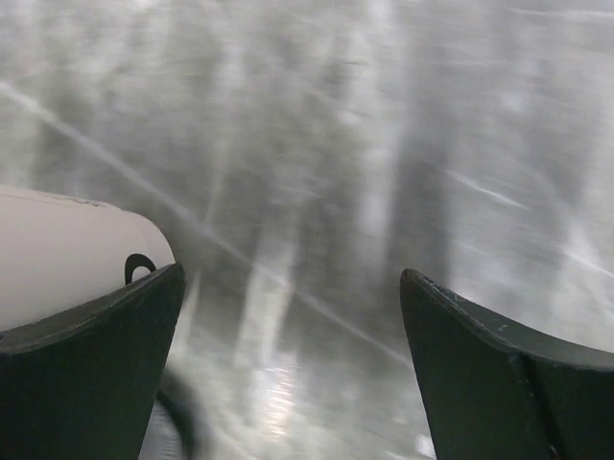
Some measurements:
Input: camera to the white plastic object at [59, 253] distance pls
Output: 106 millimeters
